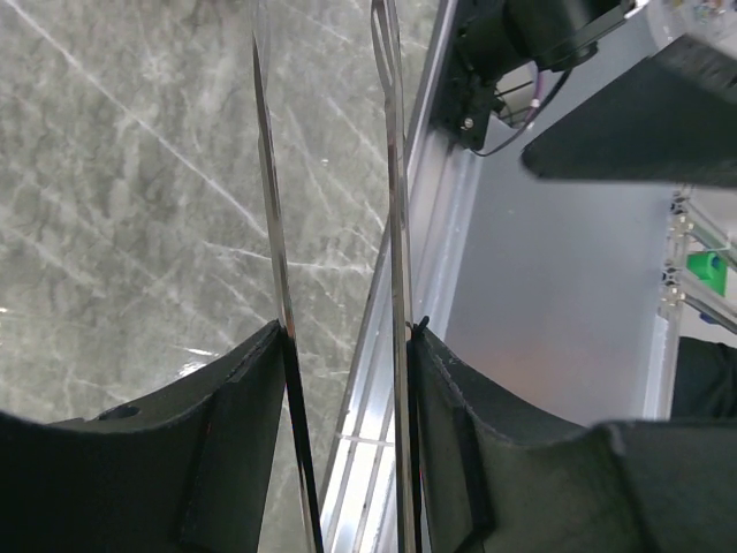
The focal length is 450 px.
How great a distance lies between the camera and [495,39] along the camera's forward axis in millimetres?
413

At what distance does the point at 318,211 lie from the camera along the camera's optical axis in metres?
0.38

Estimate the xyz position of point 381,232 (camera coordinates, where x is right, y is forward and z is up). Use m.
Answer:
(0.013, 0.410, 0.043)

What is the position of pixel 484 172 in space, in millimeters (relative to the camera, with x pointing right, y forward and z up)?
(126, 482, 115)

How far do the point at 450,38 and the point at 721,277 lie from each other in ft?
2.19

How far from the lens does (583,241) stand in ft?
1.90

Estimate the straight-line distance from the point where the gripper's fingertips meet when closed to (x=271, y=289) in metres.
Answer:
0.21

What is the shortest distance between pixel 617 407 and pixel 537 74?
45.0 centimetres

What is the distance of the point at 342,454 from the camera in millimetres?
382

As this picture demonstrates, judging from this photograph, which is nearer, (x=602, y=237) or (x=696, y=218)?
(x=602, y=237)

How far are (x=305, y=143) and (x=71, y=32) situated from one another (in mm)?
169

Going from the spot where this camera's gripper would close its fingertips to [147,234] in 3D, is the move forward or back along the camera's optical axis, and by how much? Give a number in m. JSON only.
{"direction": "forward", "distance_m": 0.156}

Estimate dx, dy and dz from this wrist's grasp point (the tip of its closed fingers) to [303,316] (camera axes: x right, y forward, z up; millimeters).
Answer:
(-46, 217, -12)

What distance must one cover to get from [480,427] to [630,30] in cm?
80.0

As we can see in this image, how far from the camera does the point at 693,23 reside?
27.32 inches

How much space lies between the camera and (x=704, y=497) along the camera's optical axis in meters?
0.03

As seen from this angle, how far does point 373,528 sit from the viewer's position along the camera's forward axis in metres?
0.40

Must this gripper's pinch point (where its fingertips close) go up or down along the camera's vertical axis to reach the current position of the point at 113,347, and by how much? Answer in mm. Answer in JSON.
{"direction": "down", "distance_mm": 27}

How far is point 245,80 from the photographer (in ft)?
1.13

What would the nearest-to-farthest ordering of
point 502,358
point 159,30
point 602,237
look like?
point 159,30 < point 502,358 < point 602,237

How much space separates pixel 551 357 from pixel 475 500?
1.712 feet

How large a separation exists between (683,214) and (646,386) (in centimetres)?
28.0

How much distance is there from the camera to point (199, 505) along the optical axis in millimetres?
73

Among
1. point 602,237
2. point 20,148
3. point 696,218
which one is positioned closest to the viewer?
point 20,148

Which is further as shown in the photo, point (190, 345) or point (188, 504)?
point (190, 345)

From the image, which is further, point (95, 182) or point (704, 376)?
point (704, 376)

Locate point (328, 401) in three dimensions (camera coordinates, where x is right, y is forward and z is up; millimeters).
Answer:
(-32, 377, -102)
